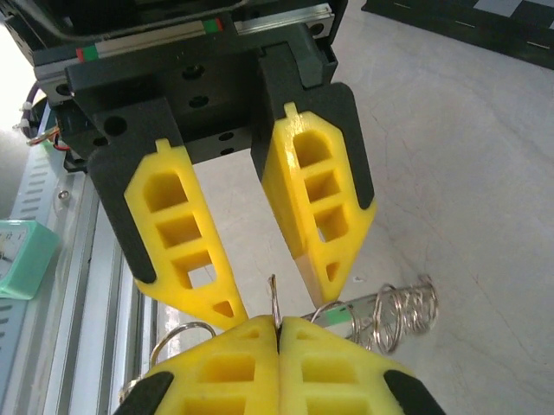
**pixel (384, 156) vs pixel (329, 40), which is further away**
pixel (384, 156)

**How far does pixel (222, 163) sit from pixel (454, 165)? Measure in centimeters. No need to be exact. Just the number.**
22

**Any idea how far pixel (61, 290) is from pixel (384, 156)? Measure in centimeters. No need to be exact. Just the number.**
32

